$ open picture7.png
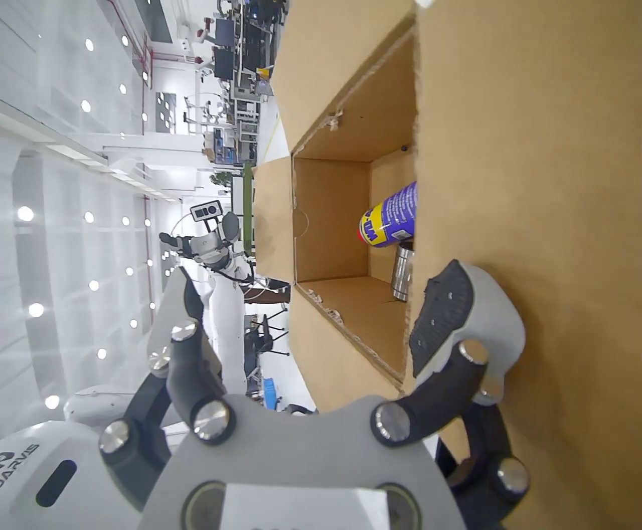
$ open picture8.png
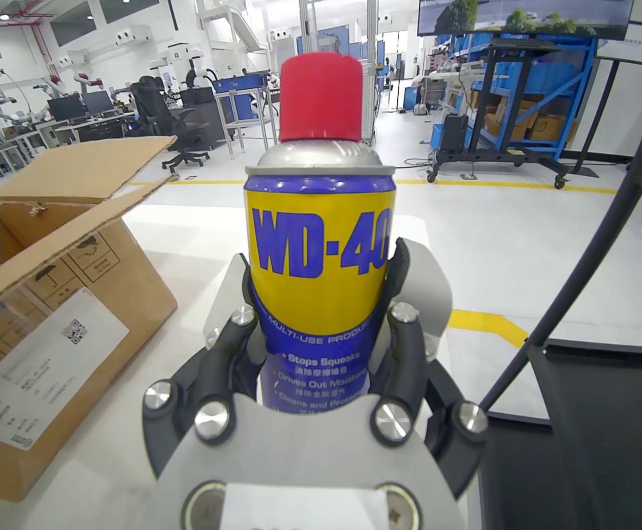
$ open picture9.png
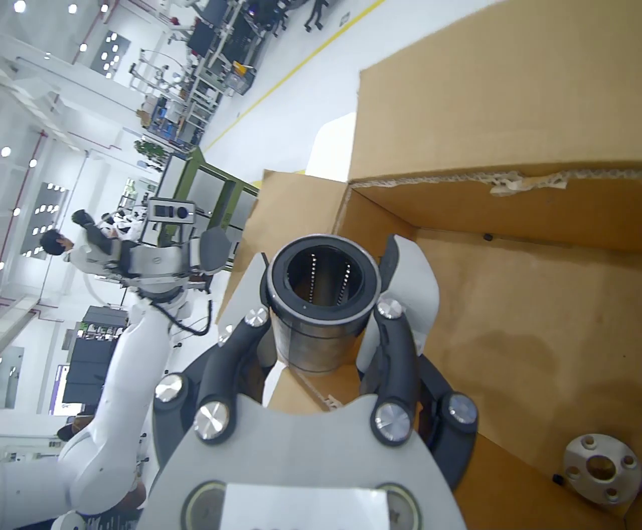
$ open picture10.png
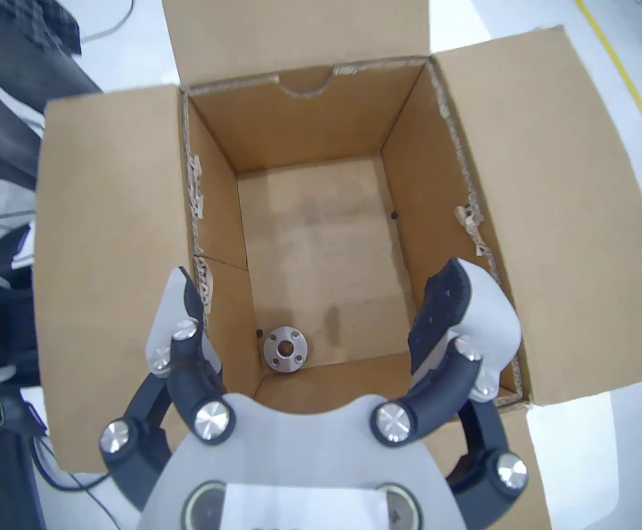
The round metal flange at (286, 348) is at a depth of 31.3 cm.
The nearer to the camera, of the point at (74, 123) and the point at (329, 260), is the point at (74, 123).
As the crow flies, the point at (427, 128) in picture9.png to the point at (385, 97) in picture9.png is 6.8 cm.
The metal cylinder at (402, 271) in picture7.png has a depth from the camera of 32.1 cm.
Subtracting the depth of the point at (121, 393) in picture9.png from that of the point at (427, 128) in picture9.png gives -17.2 cm.
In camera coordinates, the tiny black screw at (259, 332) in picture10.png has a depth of 32.0 cm.
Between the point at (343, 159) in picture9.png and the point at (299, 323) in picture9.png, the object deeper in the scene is the point at (343, 159) in picture9.png.
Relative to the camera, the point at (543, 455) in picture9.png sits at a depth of 20.2 cm.
